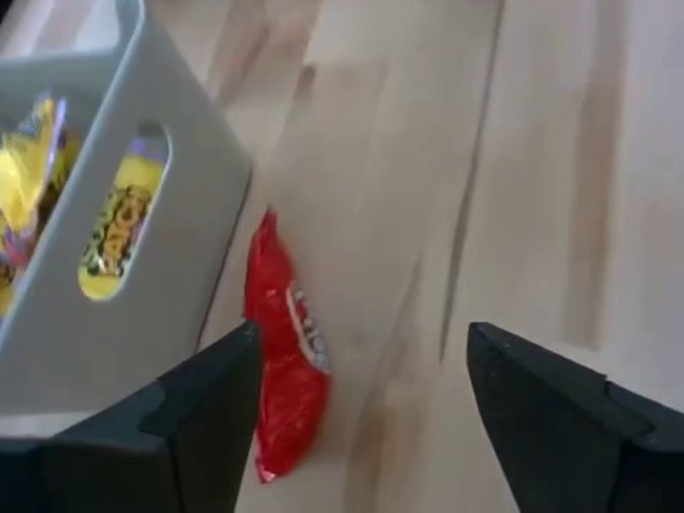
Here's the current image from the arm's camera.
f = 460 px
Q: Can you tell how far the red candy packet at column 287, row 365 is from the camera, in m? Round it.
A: Close to 0.15 meters.
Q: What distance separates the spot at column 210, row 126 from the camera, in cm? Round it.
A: Maybe 17 centimeters.
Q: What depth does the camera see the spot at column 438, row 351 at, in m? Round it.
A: The spot at column 438, row 351 sits about 0.15 meters away.
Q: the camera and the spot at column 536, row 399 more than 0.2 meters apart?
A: No
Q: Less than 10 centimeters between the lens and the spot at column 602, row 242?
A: No
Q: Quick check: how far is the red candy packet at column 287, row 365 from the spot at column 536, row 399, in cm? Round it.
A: Somewhere around 9 centimeters.
